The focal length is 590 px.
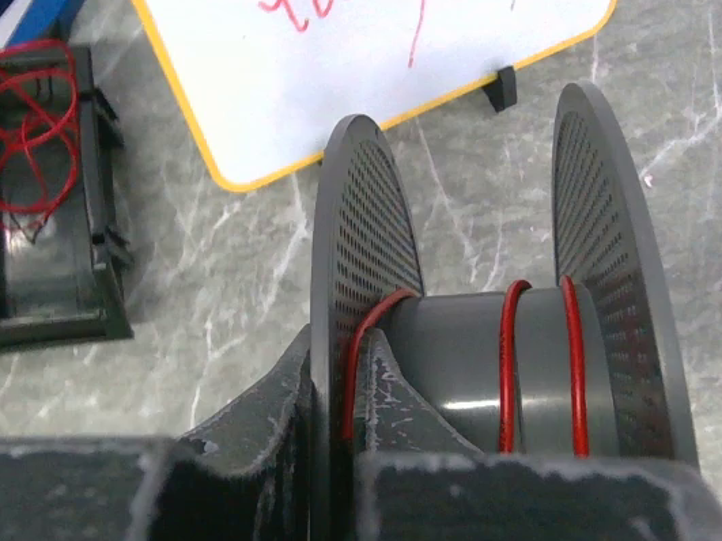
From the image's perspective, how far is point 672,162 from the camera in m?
0.494

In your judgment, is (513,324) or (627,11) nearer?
(513,324)

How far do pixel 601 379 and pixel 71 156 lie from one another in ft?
1.308

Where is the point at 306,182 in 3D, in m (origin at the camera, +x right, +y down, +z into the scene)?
(-0.041, -0.067, 0.446)

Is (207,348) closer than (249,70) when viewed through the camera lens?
No

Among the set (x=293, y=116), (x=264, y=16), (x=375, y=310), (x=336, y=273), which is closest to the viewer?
(x=336, y=273)

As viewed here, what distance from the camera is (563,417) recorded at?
15.1 cm

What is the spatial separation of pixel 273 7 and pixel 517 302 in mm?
252

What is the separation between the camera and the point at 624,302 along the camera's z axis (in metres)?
0.128

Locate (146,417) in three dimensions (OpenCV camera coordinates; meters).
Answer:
(-0.147, 0.101, 0.404)

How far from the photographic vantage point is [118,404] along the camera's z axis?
40.3 cm

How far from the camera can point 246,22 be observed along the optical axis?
13.35 inches

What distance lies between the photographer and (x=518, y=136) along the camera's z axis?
47.8 centimetres

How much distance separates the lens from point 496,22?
42.4 cm

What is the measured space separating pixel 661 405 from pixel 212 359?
1.140 ft

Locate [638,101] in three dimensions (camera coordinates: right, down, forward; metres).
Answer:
(0.239, -0.146, 0.499)

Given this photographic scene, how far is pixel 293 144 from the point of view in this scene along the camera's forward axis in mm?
409

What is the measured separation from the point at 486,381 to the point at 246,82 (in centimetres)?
27.2

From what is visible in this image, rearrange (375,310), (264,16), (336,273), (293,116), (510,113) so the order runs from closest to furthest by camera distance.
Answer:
(336,273), (375,310), (264,16), (293,116), (510,113)

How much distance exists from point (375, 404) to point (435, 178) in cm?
38.5

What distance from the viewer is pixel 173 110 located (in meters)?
0.442

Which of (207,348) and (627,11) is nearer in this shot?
(207,348)

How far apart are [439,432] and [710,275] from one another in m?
0.489
